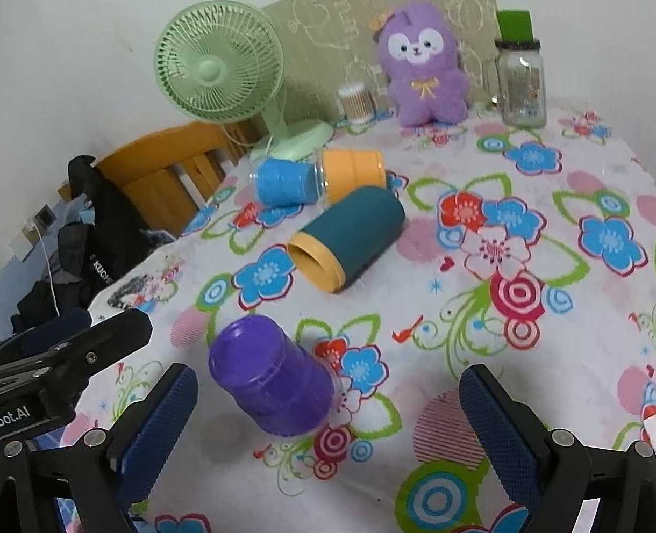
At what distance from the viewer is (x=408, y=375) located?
22.9 centimetres

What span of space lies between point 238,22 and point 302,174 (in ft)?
0.829

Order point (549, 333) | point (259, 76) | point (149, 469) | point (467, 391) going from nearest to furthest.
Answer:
point (149, 469), point (467, 391), point (549, 333), point (259, 76)

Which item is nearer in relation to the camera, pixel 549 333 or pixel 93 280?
pixel 549 333

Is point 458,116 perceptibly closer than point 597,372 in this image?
No

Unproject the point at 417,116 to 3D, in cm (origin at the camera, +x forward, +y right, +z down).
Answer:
(49.4, 14.7, -24.9)

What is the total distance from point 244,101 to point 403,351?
43.2 centimetres

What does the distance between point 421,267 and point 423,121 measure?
32.7cm

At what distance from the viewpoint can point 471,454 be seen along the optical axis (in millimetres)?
172

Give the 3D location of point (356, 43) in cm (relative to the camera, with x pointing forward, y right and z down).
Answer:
(51.9, 5.3, -41.9)

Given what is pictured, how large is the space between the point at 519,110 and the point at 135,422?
0.545 metres

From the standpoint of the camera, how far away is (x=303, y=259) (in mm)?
334

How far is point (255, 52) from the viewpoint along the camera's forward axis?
396 mm

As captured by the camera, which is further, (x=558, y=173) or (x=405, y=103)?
(x=405, y=103)

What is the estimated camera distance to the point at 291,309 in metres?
0.316

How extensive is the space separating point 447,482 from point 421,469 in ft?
0.064

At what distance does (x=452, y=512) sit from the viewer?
0.488 ft

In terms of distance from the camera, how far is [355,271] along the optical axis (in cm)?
30.2

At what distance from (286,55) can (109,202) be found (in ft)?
2.237

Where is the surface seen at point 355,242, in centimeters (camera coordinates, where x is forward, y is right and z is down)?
(29.0, 2.4, -2.1)

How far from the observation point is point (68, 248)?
83.1 centimetres

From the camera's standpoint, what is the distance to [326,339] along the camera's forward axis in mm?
277

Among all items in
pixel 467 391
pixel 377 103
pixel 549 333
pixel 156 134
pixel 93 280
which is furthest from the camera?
pixel 93 280
